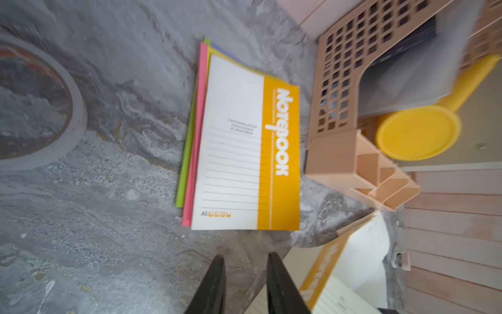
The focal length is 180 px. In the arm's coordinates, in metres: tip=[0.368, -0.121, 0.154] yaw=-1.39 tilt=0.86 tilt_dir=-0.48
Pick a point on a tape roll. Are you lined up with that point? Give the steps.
Tape roll: at (73, 117)
Where the gripper would land if lowered straight down: (183, 226)
Gap right in the image ~ -0.098 m
Gap up in the image ~ 0.092 m
Image right, in the arm's axes = (cos(yaw), sin(yaw)) = (cos(-1.39), sin(-1.39)) = (0.180, -0.984)
Image up, in the arm's axes = (-sin(yaw), cos(yaw)) = (0.984, 0.180)
Move = gap right * image right + gap up * image up = -0.098 * (0.180, -0.984) + 0.092 * (0.984, 0.180) = (0.073, 0.113) m
Target = tip + move = (0.368, -0.121) + (0.073, 0.113) = (0.441, -0.008) m
Distance to move = sqrt(0.073**2 + 0.113**2) = 0.135 m
Lined up (within 0.02 m)? 0.135 >= 0.02, so no
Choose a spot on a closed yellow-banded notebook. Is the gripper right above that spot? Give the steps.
Closed yellow-banded notebook: at (244, 152)
Where the gripper would land if lowered straight down: (183, 226)
Gap right in the image ~ 0.064 m
Gap up in the image ~ 0.081 m
Image right, in the arm's axes = (cos(yaw), sin(yaw)) = (cos(-1.39), sin(-1.39)) = (0.180, -0.984)
Image up, in the arm's axes = (-sin(yaw), cos(yaw)) = (0.984, 0.180)
Move = gap right * image right + gap up * image up = 0.064 * (0.180, -0.984) + 0.081 * (0.984, 0.180) = (0.091, -0.048) m
Target = tip + move = (0.368, -0.121) + (0.091, -0.048) = (0.459, -0.169) m
Distance to move = sqrt(0.091**2 + (-0.048)**2) = 0.103 m
Lined up (within 0.02 m)? 0.103 >= 0.02, so no
